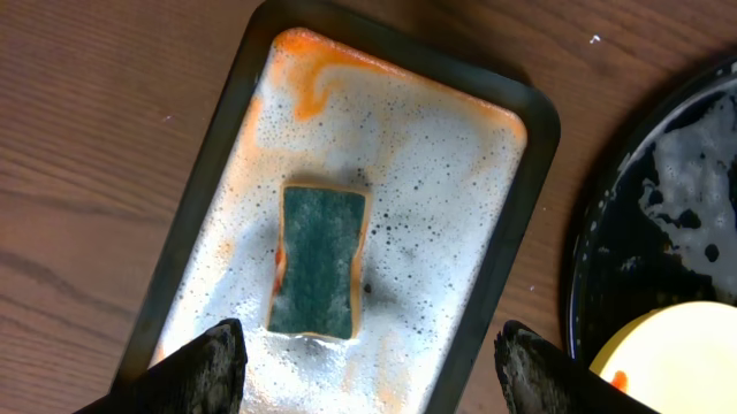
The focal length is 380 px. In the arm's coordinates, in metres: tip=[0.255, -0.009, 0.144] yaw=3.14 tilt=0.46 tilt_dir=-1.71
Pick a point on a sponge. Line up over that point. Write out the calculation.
Sponge: pixel (319, 259)
Spot straight below the gripper: (355, 265)
Offset right in the picture ≈ -0.020 m
Offset up in the picture ≈ 0.004 m
Picture right, in the arm's axes = (cos(yaw), sin(yaw)) = (cos(3.14), sin(3.14)) = (-1.000, 0.002)
Picture up, in the arm's axes = (-sin(yaw), cos(yaw)) = (-0.002, -1.000)
Move = offset right × picture right + offset up × picture up = -0.020 × (-1.000, 0.002) + 0.004 × (-0.002, -1.000) = (0.020, -0.004) m
New position = tip + move = (0.255, -0.009) + (0.020, -0.004) = (0.275, -0.013) m
Length of the move = √(0.020² + (-0.004)²) = 0.02040 m
Lined up already (within 0.02 m)? 0.02040 ≥ 0.02, so no
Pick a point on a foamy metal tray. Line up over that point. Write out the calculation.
Foamy metal tray: pixel (448, 183)
Spot straight below the gripper: (355, 265)
Offset right in the picture ≈ 0.062 m
Offset up in the picture ≈ 0.051 m
Picture right, in the arm's axes = (cos(yaw), sin(yaw)) = (cos(3.14), sin(3.14)) = (-1.000, 0.002)
Picture up, in the arm's axes = (-sin(yaw), cos(yaw)) = (-0.002, -1.000)
Move = offset right × picture right + offset up × picture up = 0.062 × (-1.000, 0.002) + 0.051 × (-0.002, -1.000) = (-0.062, -0.051) m
New position = tip + move = (0.255, -0.009) + (-0.062, -0.051) = (0.193, -0.060) m
Length of the move = √((-0.062)² + (-0.051)²) = 0.080 m
Lined up already (within 0.02 m)? 0.080 ≥ 0.02, so no
